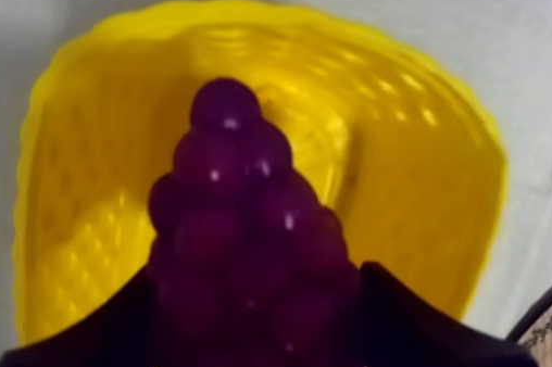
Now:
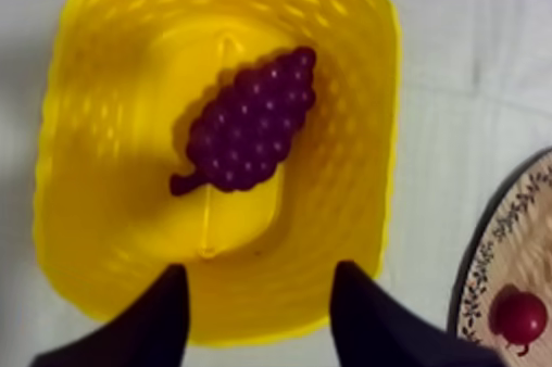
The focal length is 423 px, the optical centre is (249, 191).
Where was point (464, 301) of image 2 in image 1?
out of view
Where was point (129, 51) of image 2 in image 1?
[137, 112]
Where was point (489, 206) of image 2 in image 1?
[529, 313]
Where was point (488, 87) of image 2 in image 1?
out of view
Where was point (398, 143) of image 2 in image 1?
hidden
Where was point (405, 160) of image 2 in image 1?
hidden
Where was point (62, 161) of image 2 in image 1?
[48, 291]
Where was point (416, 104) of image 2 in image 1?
hidden
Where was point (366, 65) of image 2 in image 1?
[447, 217]
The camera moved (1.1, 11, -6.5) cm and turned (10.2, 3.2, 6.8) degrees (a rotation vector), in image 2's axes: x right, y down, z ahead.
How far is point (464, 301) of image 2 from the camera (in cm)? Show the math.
Match in image 1: out of view, so can't triangulate
Depth by eye: about 33.0 cm
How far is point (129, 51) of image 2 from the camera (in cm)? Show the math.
Match in image 1: (137, 112)
Lens distortion: too large to triangulate
Depth by eye: about 29.3 cm
